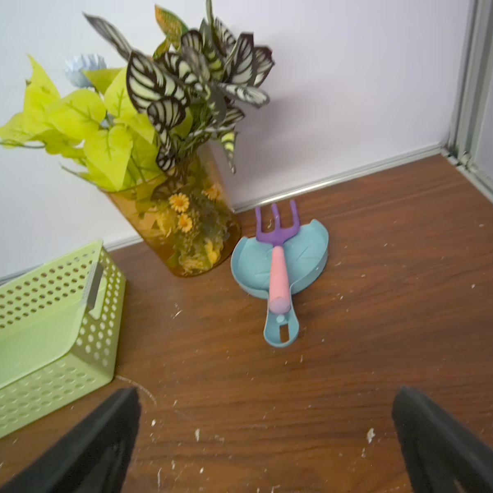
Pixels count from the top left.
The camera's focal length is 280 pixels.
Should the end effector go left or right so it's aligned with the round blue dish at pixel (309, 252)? right
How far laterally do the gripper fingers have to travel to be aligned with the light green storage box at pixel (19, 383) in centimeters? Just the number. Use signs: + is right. -27.1
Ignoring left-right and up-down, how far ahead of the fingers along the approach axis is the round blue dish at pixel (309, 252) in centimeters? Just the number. 29.0
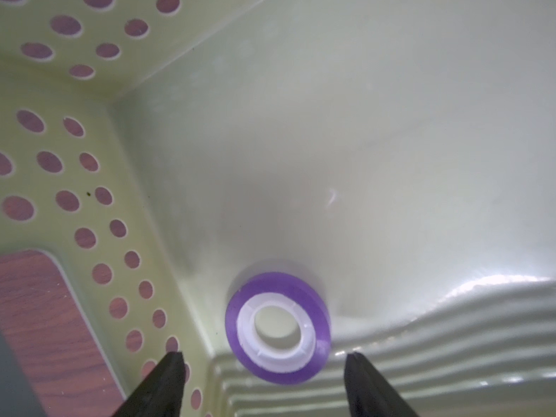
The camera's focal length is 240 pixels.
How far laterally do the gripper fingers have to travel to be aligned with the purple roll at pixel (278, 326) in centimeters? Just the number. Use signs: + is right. +0.6
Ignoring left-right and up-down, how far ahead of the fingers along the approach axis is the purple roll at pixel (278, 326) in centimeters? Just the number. 2.3
